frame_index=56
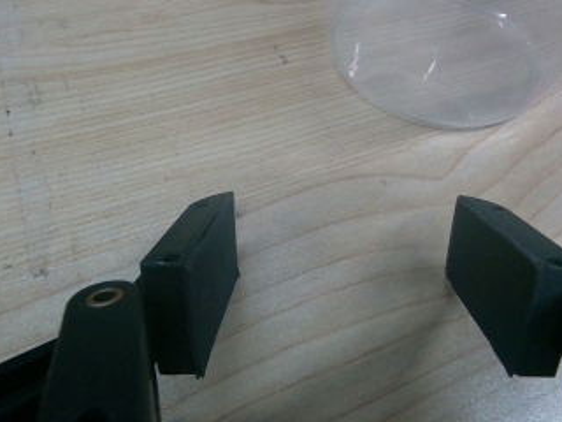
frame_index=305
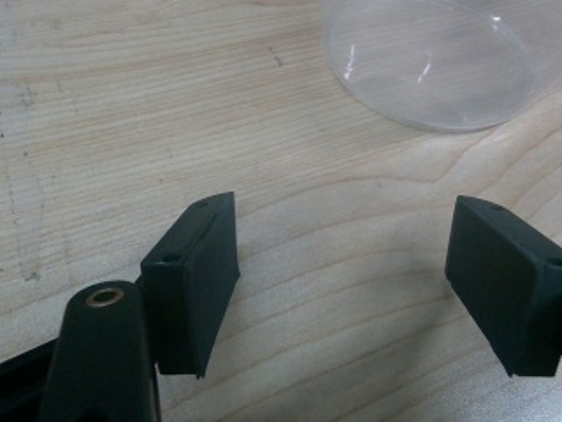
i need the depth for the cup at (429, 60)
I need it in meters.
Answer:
The cup at (429, 60) sits about 0.153 meters away.
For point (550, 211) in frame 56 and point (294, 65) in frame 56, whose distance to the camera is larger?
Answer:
Point (294, 65) in frame 56 is the more distant one.
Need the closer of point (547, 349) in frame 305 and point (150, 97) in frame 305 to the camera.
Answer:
Point (547, 349) in frame 305, I think.
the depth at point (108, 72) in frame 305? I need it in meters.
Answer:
It's 0.148 meters away.
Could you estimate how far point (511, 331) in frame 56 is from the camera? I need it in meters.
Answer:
The camera is 0.070 meters from point (511, 331) in frame 56.
